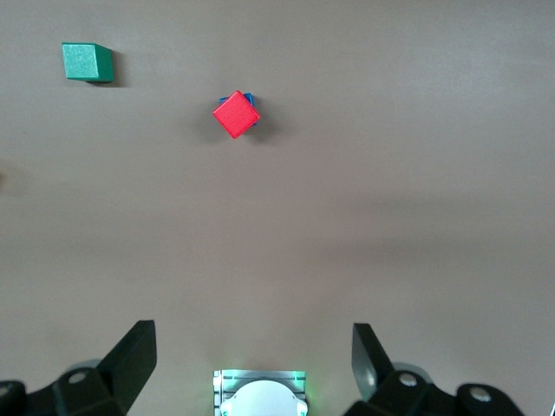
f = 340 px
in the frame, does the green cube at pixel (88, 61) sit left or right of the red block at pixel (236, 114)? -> Left
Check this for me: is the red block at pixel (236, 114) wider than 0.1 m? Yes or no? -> No
